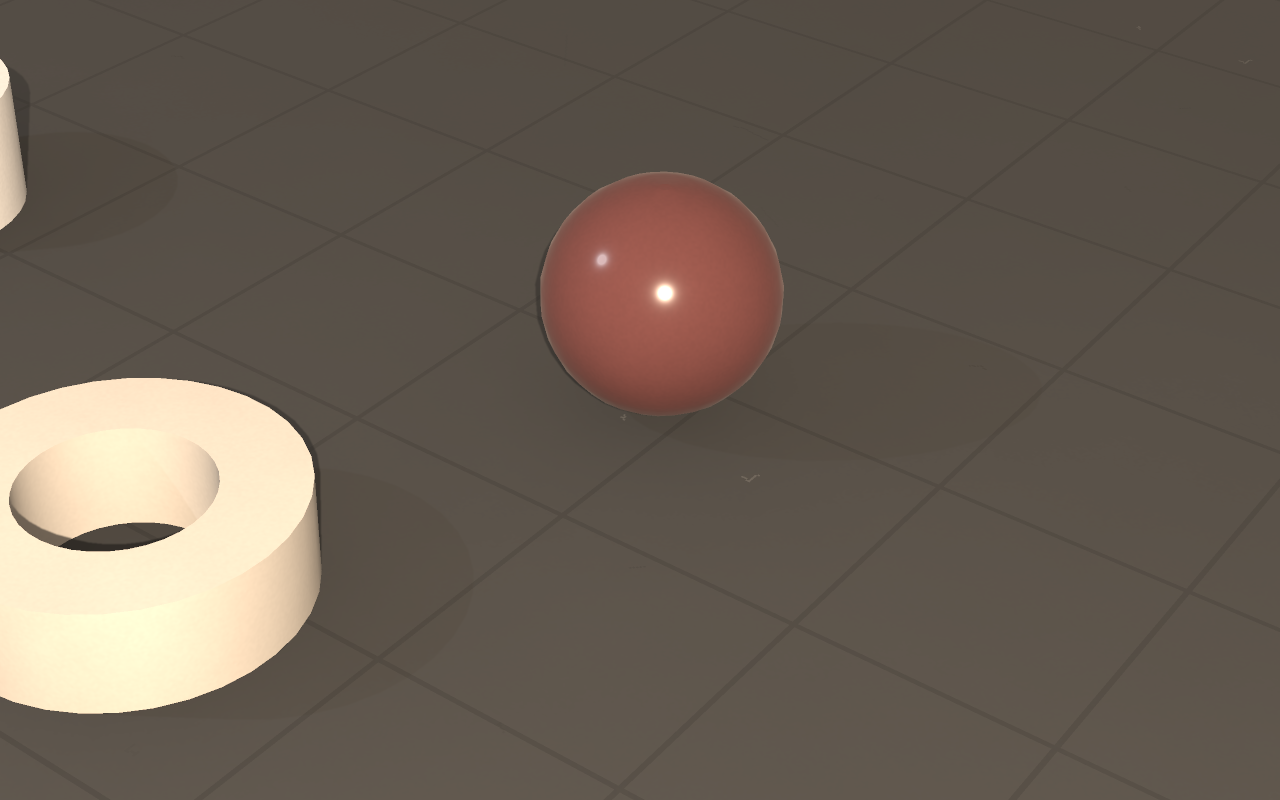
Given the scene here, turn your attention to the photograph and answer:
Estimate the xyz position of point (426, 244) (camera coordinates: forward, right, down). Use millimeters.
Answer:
(444, -43, -31)

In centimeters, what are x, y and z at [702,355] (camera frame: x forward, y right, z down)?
(37.3, 1.1, -0.7)

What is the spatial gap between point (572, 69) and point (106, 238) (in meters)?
0.12

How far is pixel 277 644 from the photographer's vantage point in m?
0.34

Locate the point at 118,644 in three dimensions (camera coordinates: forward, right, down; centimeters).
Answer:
(32.2, -7.6, 3.6)

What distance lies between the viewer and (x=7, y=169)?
1.453 feet

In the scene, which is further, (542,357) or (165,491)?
(542,357)

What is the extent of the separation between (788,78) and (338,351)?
149mm

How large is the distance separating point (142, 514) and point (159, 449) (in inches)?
0.56

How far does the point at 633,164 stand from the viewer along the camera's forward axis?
1.555 feet

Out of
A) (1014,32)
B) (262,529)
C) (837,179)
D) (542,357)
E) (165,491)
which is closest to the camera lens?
(262,529)

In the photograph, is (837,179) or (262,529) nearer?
(262,529)

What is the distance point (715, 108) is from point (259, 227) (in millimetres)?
110

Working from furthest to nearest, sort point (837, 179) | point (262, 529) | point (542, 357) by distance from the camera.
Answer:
point (837, 179) → point (542, 357) → point (262, 529)

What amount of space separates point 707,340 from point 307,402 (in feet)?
0.25

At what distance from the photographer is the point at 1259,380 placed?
0.41 metres

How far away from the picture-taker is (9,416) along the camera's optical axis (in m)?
0.36

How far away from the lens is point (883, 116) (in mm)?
495

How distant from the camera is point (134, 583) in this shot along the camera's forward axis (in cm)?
32.4

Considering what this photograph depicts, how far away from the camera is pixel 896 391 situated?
0.40 m

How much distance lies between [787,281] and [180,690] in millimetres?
158

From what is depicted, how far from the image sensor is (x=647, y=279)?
36.8 cm
